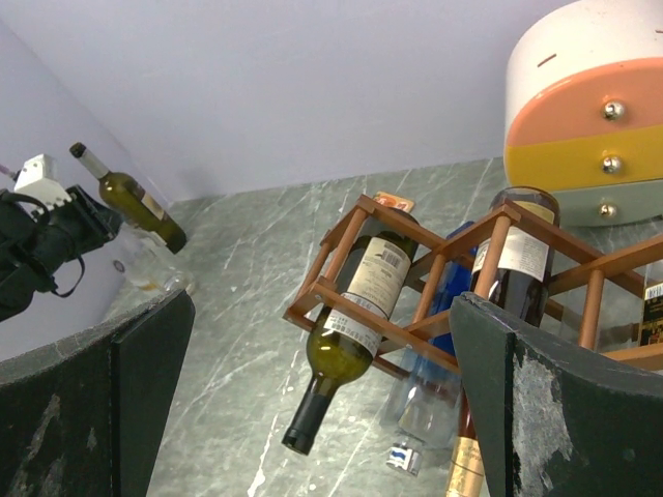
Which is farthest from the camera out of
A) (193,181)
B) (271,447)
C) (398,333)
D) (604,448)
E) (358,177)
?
(193,181)

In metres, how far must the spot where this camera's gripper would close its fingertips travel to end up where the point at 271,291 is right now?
0.661

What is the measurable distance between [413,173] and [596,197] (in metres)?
0.345

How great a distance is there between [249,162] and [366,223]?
1.684ft

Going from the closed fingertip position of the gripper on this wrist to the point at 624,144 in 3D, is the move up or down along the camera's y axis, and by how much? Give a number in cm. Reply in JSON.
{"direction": "up", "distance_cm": 13.4}

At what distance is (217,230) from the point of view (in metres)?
0.985

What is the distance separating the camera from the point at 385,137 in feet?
2.691

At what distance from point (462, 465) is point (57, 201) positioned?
635 mm

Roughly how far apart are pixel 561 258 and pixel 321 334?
0.264 m

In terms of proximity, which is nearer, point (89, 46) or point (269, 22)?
point (269, 22)

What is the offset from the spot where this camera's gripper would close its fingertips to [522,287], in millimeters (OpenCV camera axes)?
(184, 19, 271)

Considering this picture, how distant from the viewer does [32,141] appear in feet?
2.876

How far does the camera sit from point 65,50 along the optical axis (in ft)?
2.864

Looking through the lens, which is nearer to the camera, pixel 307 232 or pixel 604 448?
pixel 604 448

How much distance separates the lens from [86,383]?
0.090m

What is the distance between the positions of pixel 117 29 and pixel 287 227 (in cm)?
46.8

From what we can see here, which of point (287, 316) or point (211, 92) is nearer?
point (287, 316)

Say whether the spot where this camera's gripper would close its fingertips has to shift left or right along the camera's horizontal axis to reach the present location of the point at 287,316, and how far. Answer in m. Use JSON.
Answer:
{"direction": "left", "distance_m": 0.048}

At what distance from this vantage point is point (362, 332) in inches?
18.23

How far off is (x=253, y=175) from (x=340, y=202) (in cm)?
23.8

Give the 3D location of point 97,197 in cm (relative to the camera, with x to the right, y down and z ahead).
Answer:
(-51.4, -11.3, 99.0)

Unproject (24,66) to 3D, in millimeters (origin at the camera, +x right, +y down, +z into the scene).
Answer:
(-600, -355, 875)

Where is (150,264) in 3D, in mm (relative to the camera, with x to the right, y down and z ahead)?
(-334, 30, 832)

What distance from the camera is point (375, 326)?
17.54 inches

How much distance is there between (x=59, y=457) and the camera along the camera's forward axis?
0.265 ft

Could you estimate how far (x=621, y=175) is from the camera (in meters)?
0.525

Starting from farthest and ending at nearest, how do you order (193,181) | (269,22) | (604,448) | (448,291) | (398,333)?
(193,181) → (269,22) → (448,291) → (398,333) → (604,448)
